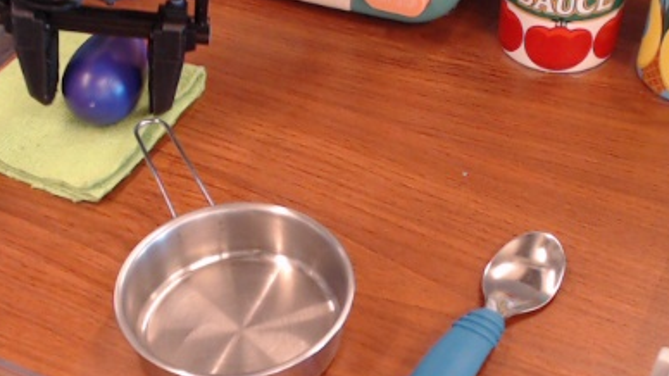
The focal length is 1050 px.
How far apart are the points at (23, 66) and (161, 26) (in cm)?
6.9
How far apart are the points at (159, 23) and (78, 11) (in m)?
0.038
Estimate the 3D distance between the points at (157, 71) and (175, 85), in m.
0.011
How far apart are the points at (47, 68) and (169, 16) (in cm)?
6.7
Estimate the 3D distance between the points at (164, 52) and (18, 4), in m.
0.069
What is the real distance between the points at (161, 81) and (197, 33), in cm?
2.9
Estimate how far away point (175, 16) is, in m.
0.491
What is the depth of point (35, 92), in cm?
50.8
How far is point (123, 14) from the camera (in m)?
0.494
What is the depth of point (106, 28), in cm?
49.6
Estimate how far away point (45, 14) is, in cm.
49.0
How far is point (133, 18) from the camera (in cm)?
49.4
